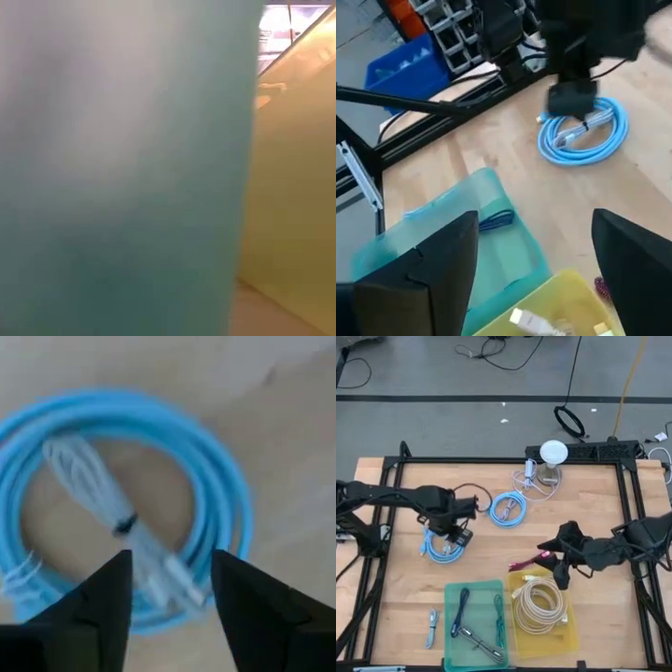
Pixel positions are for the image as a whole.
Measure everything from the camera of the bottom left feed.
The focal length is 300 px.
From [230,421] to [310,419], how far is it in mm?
41

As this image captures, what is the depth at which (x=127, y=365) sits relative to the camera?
5.57 inches

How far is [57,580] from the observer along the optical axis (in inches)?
6.97

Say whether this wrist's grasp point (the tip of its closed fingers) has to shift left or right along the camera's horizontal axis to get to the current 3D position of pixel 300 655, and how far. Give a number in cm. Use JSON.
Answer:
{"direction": "right", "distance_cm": 2.4}

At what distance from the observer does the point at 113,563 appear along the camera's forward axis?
0.091 m

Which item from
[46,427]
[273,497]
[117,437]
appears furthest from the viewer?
[273,497]

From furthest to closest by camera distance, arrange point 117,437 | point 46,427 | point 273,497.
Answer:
1. point 273,497
2. point 117,437
3. point 46,427

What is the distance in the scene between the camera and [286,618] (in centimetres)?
6.3

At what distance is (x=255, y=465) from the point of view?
16.8 cm

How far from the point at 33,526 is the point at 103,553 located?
0.044 m

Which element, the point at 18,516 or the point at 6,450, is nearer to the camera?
the point at 6,450

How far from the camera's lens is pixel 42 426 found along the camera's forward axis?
132mm

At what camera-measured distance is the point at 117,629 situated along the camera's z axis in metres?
0.076

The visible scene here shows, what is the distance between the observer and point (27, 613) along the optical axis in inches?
7.09

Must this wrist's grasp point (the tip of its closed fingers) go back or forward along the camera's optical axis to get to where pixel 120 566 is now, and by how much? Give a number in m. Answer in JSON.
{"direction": "back", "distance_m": 0.021}

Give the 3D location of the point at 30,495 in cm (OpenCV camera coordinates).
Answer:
(-7.7, -0.4, 16.2)

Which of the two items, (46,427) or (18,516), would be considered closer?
(46,427)

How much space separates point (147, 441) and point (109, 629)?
10.0 centimetres

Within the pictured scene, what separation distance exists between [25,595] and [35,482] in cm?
6.7

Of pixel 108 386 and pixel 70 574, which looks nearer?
pixel 108 386

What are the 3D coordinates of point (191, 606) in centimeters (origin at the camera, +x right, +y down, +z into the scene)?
(1.2, 5.5, 16.3)

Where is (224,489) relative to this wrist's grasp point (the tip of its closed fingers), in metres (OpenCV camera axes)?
(0.028, -0.027, 0.049)

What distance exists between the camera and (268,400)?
0.507ft

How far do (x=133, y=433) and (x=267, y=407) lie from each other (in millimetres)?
69

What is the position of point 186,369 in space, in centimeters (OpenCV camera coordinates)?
(0.8, -6.4, 14.5)

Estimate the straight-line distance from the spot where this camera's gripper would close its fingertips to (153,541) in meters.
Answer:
0.046

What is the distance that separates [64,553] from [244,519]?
106 millimetres
